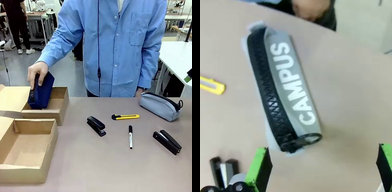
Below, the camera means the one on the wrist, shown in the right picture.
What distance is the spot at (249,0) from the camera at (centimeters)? Around 40.6 cm.
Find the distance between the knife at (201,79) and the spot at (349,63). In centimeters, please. Around 30.8 cm.
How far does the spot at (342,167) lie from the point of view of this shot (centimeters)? Around 33.2 cm.
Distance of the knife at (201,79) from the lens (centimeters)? Around 38.4 cm.
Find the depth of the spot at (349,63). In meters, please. Around 0.338 m.
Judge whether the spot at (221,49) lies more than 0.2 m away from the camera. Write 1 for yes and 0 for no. 1
